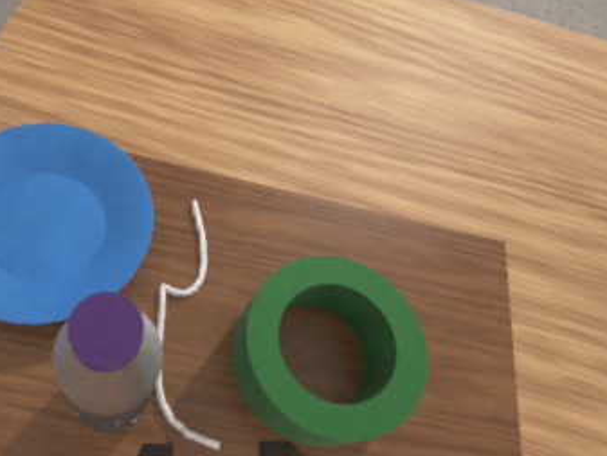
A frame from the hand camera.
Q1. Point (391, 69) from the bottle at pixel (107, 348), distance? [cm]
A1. 42.7 cm

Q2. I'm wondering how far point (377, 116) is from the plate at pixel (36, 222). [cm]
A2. 31.3 cm

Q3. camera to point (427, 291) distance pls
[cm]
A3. 44.1 cm

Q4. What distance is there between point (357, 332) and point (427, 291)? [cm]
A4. 7.2 cm

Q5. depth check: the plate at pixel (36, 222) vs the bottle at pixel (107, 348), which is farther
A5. the plate

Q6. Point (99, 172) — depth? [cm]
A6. 38.4 cm

